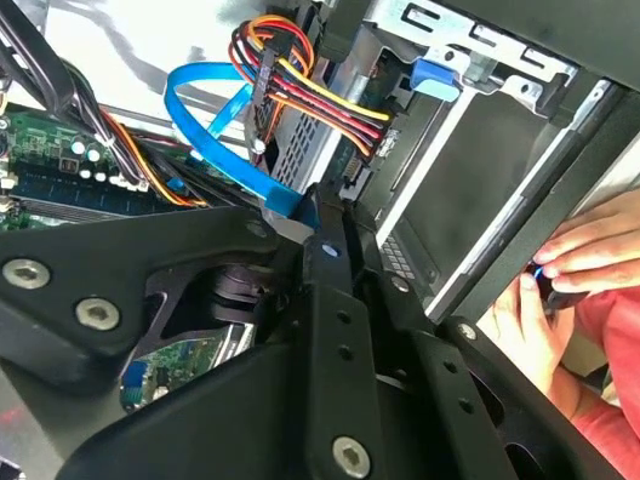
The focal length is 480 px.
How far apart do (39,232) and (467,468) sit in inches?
3.08

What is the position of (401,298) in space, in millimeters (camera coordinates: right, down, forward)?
(21, 15, 124)

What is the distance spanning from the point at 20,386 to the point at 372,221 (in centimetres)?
11.5

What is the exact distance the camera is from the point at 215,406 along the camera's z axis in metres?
0.071

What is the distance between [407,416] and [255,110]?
22.9 cm

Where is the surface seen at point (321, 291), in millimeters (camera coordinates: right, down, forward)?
(0, 10, 98)

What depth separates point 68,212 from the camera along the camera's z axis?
0.306 metres

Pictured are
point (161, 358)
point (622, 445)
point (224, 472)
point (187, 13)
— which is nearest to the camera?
point (224, 472)

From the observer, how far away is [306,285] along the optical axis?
0.102 m

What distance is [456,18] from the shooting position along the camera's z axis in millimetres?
148

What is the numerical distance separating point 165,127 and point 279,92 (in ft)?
0.542

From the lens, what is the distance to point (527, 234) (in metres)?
0.210

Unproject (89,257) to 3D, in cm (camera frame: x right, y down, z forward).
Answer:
(-3.9, 0.3, 7.9)

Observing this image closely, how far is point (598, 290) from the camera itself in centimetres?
44.5

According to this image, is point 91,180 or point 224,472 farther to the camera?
point 91,180

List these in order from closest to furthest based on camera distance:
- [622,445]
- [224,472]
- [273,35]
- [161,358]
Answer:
[224,472] < [273,35] < [161,358] < [622,445]

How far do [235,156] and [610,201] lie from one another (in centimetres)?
43.3

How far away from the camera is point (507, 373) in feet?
0.367

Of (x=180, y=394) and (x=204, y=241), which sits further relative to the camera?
(x=204, y=241)

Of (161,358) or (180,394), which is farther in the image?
(161,358)

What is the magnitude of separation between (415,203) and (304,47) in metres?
0.131

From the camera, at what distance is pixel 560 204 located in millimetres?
203

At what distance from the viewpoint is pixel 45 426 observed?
6.2cm
